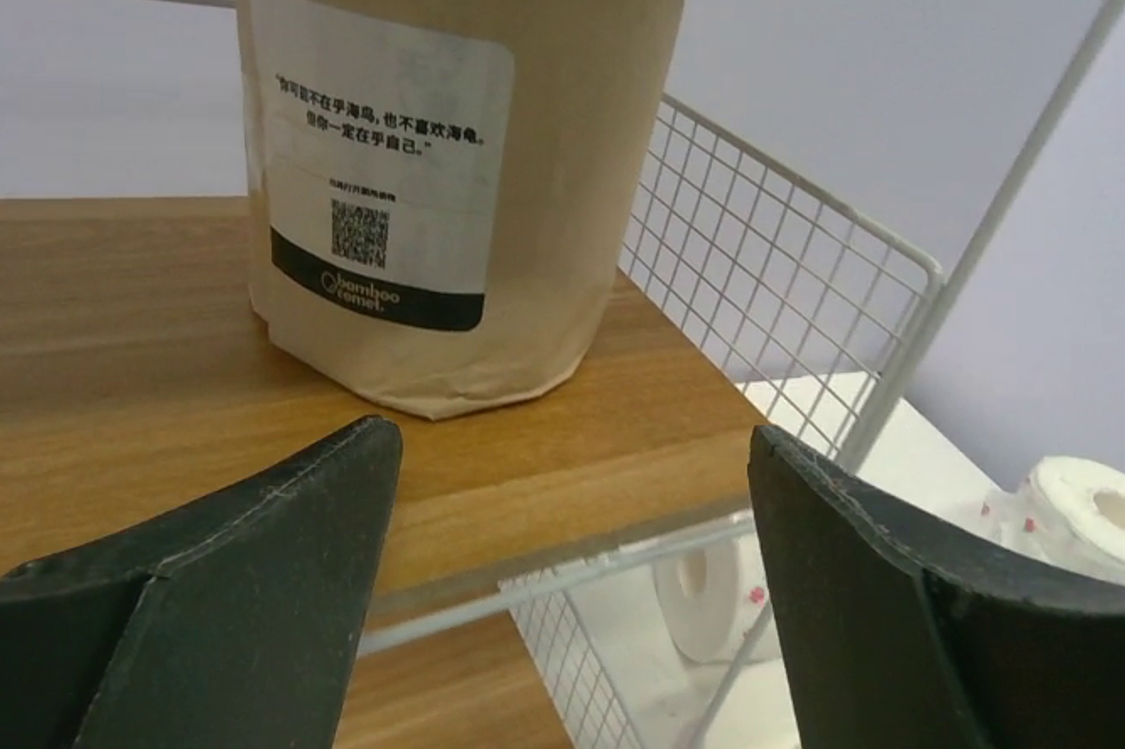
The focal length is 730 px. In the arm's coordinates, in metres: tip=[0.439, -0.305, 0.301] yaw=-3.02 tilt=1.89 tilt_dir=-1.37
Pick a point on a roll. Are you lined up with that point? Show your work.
Roll: pixel (1083, 520)
Going straight down, the gripper lands at: (534, 553)
Error right in the picture ≈ 0.361 m
Error up in the picture ≈ 0.218 m
Picture right, in the arm's axes = (cos(yaw), sin(yaw)) = (cos(-3.02), sin(-3.02)) = (-0.993, -0.121)
Picture up, in the arm's axes = (-sin(yaw), cos(yaw)) = (0.121, -0.993)
Move = error right * picture right + error up * picture up = 0.361 * (-0.993, -0.121) + 0.218 * (0.121, -0.993) = (-0.332, -0.260) m
Goal = tip + move = (0.439, -0.305) + (-0.332, -0.260) = (0.107, -0.565) m
Length of the move = sqrt((-0.332)^2 + (-0.260)^2) = 0.422 m
Lined up (within 0.02 m)? 0.422 >= 0.02, so no
